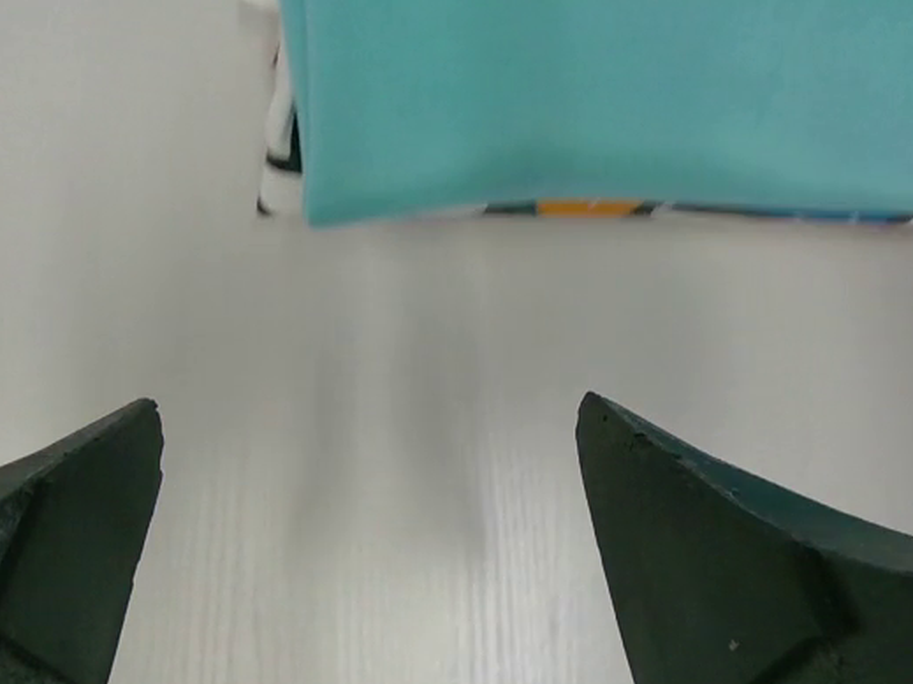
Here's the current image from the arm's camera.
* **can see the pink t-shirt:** No.
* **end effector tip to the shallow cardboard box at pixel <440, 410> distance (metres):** No shallow cardboard box in this image.
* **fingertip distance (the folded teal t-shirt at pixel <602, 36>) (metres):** 0.133
